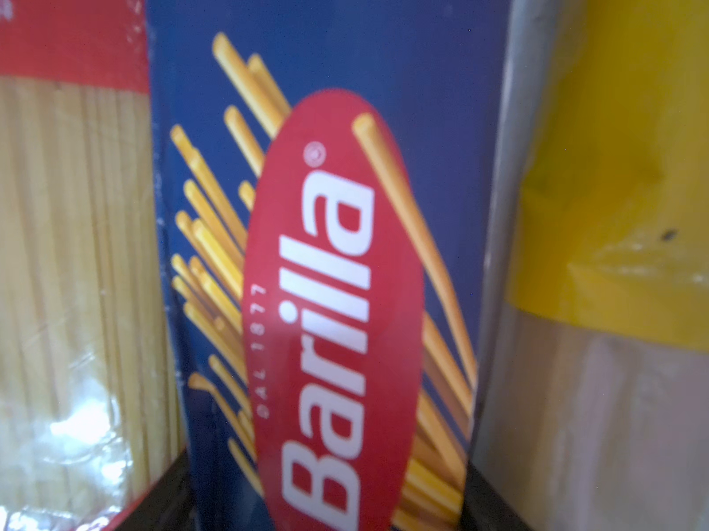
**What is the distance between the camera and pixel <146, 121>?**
6.8 cm.

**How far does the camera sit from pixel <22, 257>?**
The camera is 6.2 cm from pixel <22, 257>.

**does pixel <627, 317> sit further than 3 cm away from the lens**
yes

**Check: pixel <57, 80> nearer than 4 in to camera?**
yes

